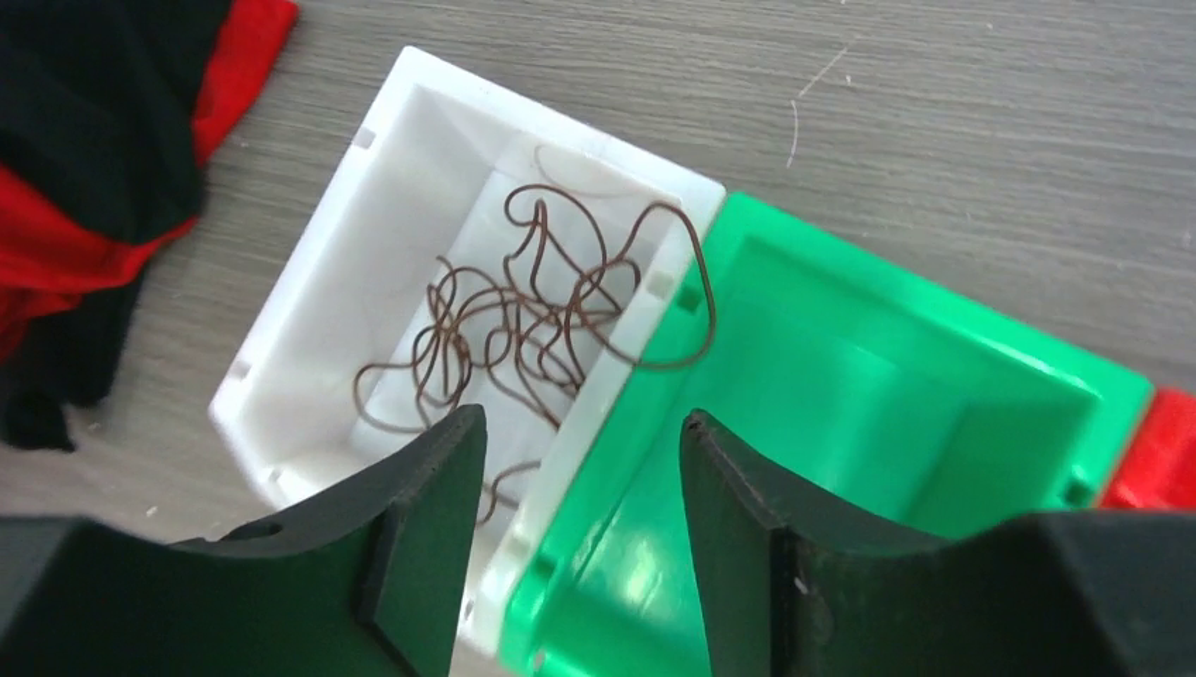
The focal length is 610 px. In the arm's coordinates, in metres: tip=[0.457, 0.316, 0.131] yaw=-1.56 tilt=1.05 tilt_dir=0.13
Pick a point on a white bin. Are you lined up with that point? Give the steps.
White bin: at (454, 141)
Where the gripper would land if it went straight down: (599, 424)
Error right in the picture ≈ -0.060 m
Error up in the picture ≈ 0.109 m
Picture right, in the arm's axes = (cos(yaw), sin(yaw)) = (cos(-1.56), sin(-1.56)) = (0.011, -1.000)
Picture up, in the arm's axes = (-sin(yaw), cos(yaw)) = (1.000, 0.011)
Move = error right × picture right + error up × picture up = -0.060 × (0.011, -1.000) + 0.109 × (1.000, 0.011) = (0.108, 0.061) m
New position = tip + move = (0.457, 0.316) + (0.108, 0.061) = (0.565, 0.377) m
Length of the move = √(0.108² + 0.061²) = 0.124 m
Lined up (within 0.02 m)? 0.124 ≥ 0.02, so no
